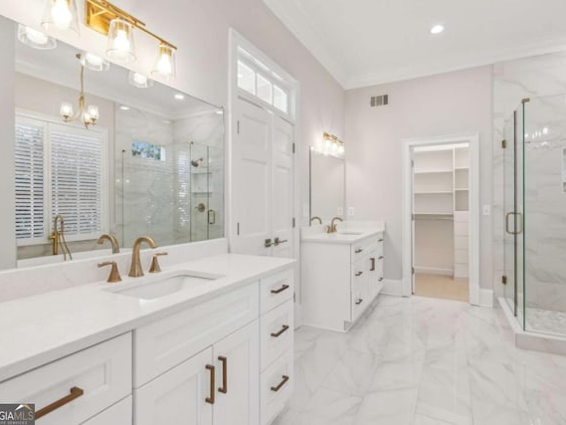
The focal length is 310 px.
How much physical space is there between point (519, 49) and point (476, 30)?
690 millimetres

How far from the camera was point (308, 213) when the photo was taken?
3.35 meters

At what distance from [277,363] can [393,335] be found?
1.68 m

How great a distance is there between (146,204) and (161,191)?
125mm

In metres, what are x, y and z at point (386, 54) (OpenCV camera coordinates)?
(1.26, -1.92, 3.76)

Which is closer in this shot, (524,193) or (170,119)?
(170,119)

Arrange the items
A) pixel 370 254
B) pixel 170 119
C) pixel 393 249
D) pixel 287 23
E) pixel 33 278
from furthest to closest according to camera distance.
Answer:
1. pixel 393 249
2. pixel 370 254
3. pixel 287 23
4. pixel 170 119
5. pixel 33 278

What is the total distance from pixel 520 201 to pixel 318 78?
2.52m

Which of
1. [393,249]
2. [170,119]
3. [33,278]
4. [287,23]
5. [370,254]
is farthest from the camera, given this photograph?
[393,249]

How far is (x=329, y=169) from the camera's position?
3924mm

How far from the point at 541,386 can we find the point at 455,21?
128 inches

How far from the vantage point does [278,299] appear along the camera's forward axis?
1.64 m

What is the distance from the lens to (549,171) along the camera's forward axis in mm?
3254

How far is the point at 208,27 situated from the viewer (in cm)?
200

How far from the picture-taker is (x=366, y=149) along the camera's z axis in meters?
4.34

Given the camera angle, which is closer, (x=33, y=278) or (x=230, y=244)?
(x=33, y=278)

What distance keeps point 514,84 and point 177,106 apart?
3817mm

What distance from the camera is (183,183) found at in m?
1.87

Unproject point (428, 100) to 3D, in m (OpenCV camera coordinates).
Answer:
(1.88, -1.45, 3.98)

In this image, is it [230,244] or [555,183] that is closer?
[230,244]

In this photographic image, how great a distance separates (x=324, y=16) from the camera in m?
3.00

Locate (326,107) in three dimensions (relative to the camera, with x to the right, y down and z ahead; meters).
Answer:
(0.54, -1.29, 3.84)

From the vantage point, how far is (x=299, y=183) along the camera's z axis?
3120 millimetres
